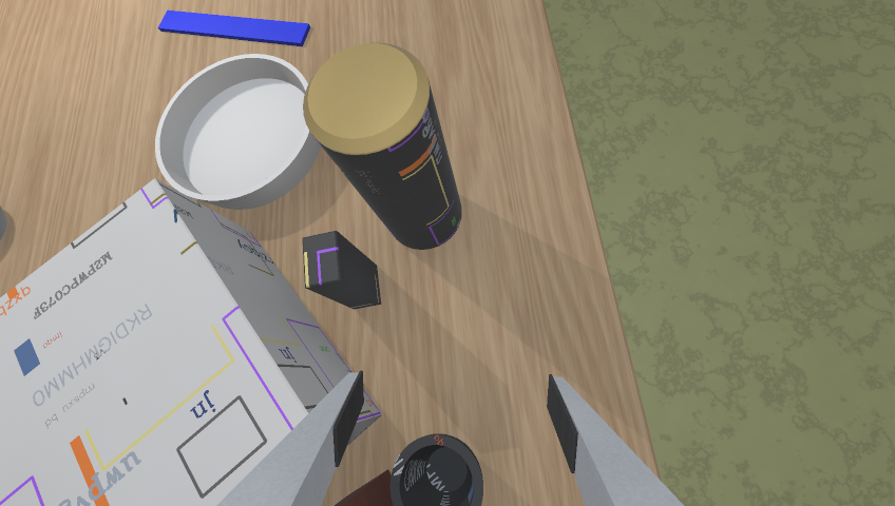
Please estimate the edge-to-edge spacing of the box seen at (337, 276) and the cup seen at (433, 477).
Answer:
84 millimetres
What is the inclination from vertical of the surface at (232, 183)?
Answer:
90°
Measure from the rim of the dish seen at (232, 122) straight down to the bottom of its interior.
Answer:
20 millimetres
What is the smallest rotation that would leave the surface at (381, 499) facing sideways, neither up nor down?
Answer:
0°
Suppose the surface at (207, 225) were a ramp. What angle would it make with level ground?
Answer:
90°
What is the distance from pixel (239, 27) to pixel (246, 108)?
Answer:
91 millimetres
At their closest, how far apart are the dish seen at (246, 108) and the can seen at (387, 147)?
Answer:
70 millimetres
